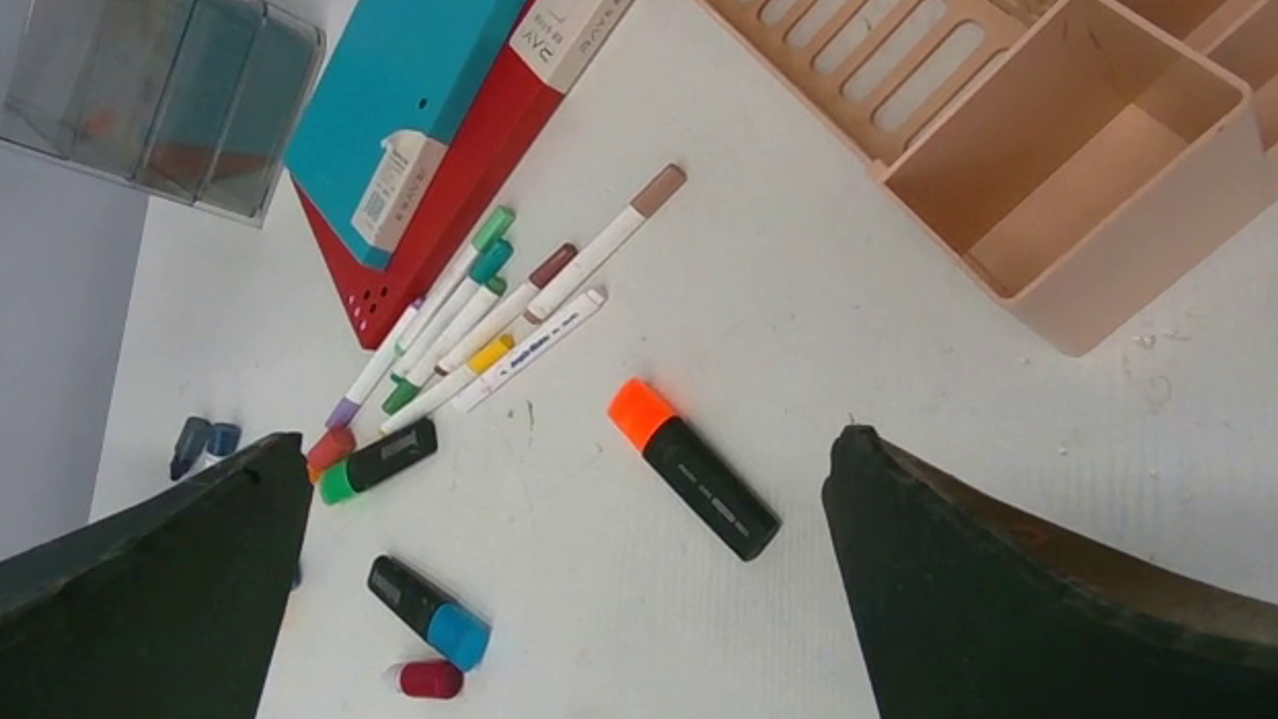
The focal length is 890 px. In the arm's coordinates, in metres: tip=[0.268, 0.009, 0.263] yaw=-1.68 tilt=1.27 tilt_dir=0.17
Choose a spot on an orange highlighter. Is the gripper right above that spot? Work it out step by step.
Orange highlighter: pixel (695, 467)
Where the gripper would land: (1012, 530)
Gap right in the picture: about -0.129 m
Gap up in the picture: about 0.034 m
Picture right, in the arm's axes = (cos(yaw), sin(yaw)) = (cos(-1.68), sin(-1.68)) = (-0.109, -0.994)
Picture up, in the arm's axes = (-sin(yaw), cos(yaw)) = (0.994, -0.109)
Move = gap right * picture right + gap up * picture up = -0.129 * (-0.109, -0.994) + 0.034 * (0.994, -0.109) = (0.048, 0.125) m
New position = tip + move = (0.268, 0.009) + (0.048, 0.125) = (0.316, 0.134) m
Length of the move = sqrt(0.048^2 + 0.125^2) = 0.134 m
Lined up (within 0.02 m)? 0.134 >= 0.02, so no
